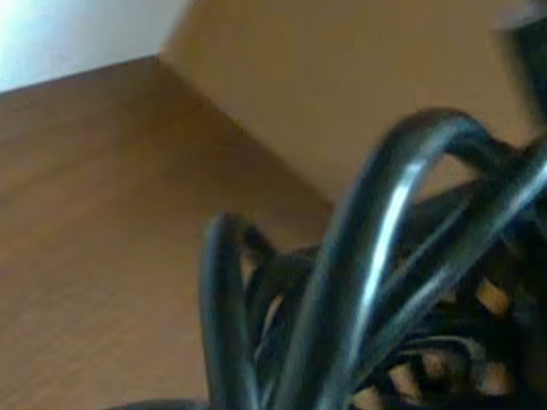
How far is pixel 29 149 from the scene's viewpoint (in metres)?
0.584

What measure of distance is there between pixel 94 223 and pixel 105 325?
11.1cm

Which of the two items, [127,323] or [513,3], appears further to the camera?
[513,3]

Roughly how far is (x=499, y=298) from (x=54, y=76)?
0.629 metres

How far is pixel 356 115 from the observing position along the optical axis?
0.834 m

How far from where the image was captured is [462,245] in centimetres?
10.1

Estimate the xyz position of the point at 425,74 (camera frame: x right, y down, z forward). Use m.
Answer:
(0.177, -0.151, 0.792)

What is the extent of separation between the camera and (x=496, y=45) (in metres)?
0.757

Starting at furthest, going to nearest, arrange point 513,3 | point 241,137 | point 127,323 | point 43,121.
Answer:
1. point 241,137
2. point 513,3
3. point 43,121
4. point 127,323

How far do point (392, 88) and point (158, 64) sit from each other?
300 mm

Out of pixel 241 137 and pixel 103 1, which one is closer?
pixel 103 1

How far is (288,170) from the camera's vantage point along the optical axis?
0.857m

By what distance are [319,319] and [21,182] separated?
20.48 inches

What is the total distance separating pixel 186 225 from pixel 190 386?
0.626ft

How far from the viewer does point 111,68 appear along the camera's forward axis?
78.2 cm

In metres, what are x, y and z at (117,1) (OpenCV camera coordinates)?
(-0.159, -0.206, 0.684)

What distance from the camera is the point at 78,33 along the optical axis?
66.8cm

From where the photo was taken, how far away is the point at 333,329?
7.3 centimetres

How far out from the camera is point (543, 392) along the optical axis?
12.7 centimetres

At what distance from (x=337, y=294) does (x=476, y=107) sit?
754 millimetres

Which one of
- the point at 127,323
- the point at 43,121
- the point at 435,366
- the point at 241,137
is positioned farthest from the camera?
the point at 241,137

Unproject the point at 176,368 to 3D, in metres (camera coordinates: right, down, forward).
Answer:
(-0.073, 0.123, 0.492)
